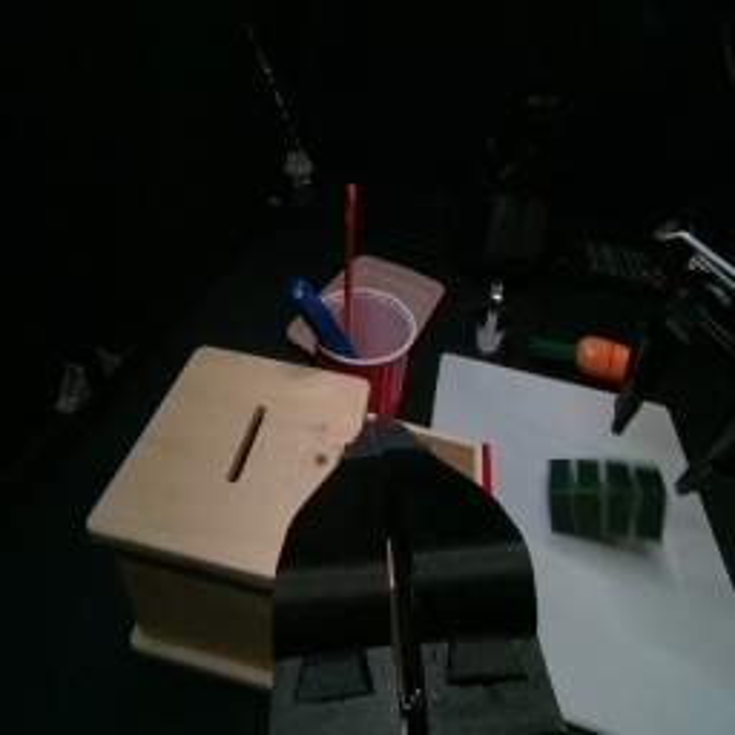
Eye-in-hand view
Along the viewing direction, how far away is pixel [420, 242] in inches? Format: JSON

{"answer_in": 28.1}

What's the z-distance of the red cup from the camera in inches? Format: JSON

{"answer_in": 16.9}

